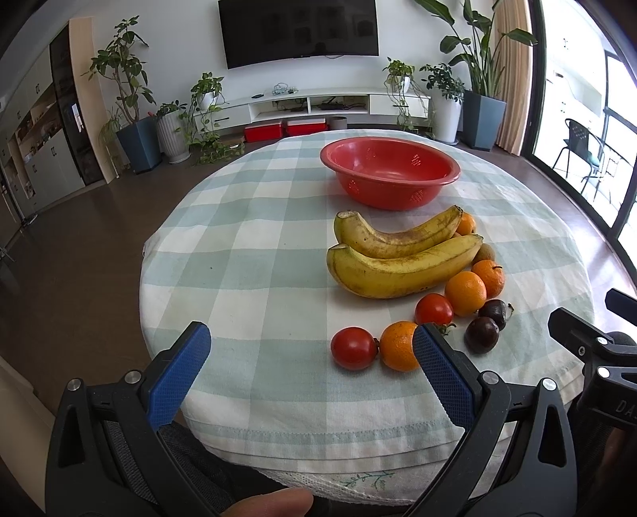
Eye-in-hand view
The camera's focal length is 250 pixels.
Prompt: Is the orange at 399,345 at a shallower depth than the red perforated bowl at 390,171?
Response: yes

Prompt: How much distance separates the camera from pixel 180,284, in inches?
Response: ~9.3 in

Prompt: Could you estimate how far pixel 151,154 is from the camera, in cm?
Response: ~191.7 cm

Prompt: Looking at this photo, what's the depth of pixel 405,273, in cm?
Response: ~18.8 cm

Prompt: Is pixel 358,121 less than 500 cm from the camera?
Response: yes

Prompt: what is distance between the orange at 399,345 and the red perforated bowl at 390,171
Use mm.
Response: ~318 mm

